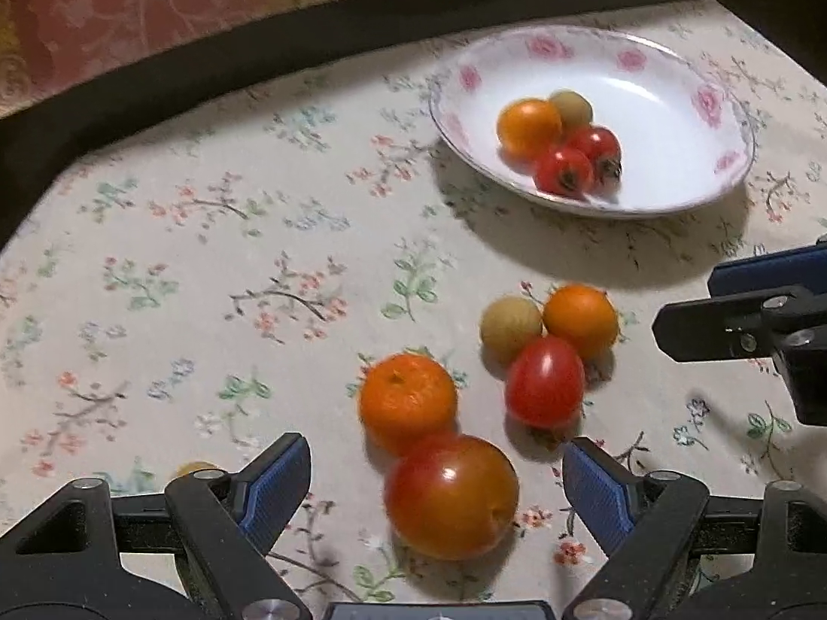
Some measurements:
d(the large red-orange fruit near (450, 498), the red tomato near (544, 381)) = 2.2 in
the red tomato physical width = 1.1 in
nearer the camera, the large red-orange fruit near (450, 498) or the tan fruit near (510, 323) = the large red-orange fruit
